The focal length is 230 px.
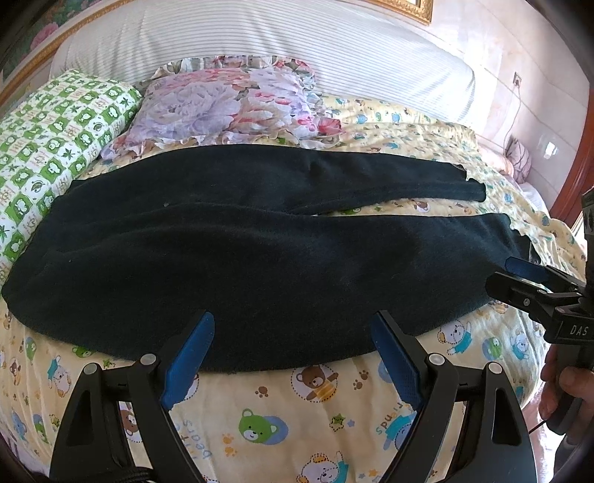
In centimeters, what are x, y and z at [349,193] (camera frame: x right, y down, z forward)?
(6.7, -6.6, 25.5)

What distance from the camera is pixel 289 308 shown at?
14.9 centimetres

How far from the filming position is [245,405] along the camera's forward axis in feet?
0.373

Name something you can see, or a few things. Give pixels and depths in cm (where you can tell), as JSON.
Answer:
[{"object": "striped headboard", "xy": [297, 45]}, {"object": "yellow bear-print sheet", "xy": [316, 416], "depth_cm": 11.6}, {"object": "floral pillow", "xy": [230, 104], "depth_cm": 33.4}, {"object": "green checked pillow", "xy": [56, 149]}]

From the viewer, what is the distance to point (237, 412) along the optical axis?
110 mm

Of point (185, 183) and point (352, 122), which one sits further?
point (352, 122)

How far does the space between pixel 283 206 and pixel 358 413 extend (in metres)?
0.199

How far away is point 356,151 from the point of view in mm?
349

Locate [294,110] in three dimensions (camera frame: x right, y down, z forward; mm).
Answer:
(5, -258, 368)

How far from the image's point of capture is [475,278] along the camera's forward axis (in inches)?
6.50

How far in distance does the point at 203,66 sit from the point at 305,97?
262mm

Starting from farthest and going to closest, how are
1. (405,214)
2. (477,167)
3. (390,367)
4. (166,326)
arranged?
(477,167) > (405,214) > (166,326) > (390,367)

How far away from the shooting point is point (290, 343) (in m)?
0.136

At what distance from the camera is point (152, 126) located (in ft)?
1.035

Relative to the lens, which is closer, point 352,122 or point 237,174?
point 237,174

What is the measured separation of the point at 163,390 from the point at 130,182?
27.4 cm

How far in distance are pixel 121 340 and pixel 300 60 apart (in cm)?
63.0

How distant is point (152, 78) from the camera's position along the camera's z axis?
35.2 cm
